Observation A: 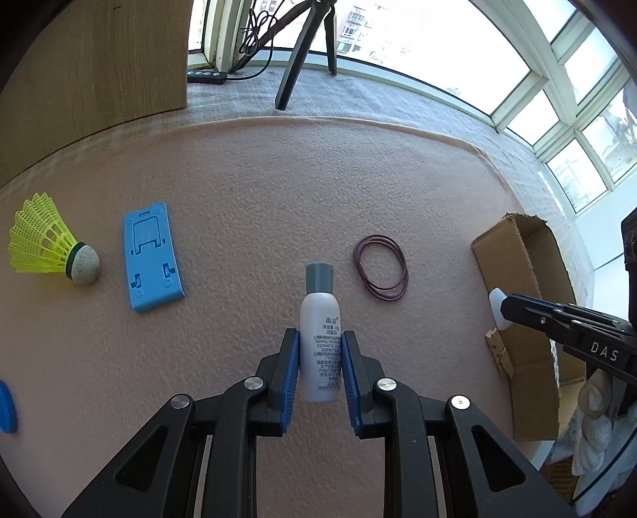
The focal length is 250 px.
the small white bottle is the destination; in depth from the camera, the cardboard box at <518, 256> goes closer
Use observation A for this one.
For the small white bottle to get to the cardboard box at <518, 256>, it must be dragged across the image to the right.
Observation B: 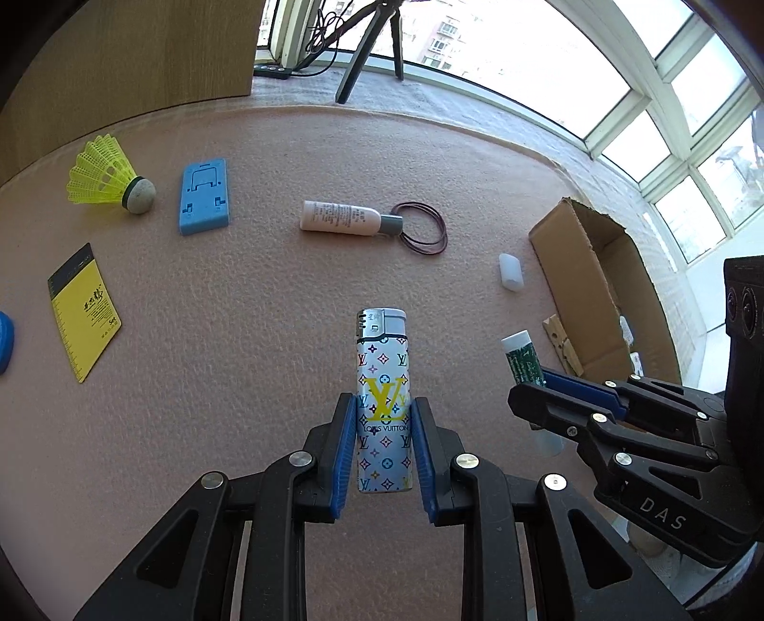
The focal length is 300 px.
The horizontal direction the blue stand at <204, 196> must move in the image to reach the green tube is right.
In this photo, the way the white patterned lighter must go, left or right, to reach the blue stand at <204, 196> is left.
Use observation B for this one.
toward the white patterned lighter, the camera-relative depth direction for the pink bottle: closer
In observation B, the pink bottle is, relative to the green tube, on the left.
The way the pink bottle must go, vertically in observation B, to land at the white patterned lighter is down.
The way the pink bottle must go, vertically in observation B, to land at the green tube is down.
